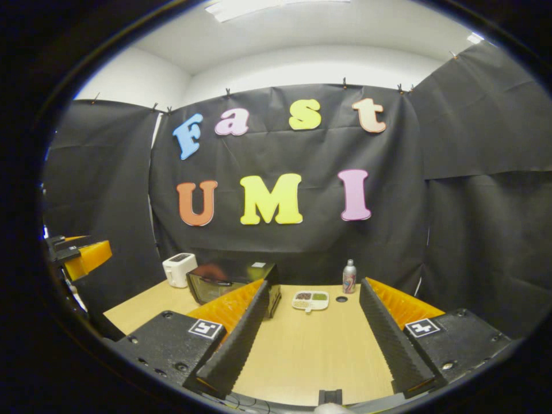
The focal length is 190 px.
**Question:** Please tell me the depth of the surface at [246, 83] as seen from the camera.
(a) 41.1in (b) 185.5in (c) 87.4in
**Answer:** a

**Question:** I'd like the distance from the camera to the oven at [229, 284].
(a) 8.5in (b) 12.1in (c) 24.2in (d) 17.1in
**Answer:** c

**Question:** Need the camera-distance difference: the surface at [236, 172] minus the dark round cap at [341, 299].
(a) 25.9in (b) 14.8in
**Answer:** b

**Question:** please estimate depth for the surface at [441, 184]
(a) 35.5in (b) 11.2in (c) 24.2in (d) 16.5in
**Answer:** c

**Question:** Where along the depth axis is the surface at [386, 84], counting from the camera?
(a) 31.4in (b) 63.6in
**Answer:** a

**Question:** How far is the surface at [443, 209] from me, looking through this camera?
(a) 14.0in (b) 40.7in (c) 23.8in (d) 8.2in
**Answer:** c

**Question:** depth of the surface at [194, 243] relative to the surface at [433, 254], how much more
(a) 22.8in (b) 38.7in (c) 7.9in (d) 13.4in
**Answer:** d

